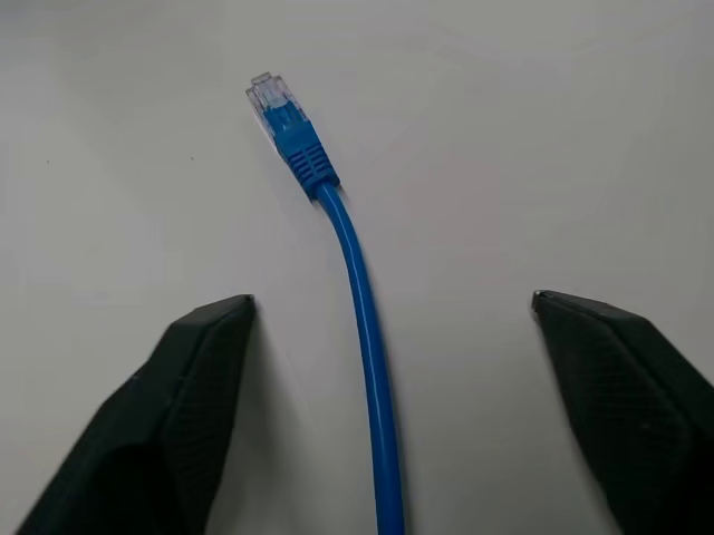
Pixel 485,293 — depth (mm)? Roughly is fine. 103
Figure out whether pixel 652,405 or pixel 417,379 is nearer the camera. pixel 652,405
Can you see whether pixel 398,291 or pixel 205,351 is farther from the camera? pixel 398,291
What's the depth to pixel 379,366 (mm)? Roughly is fine. 91
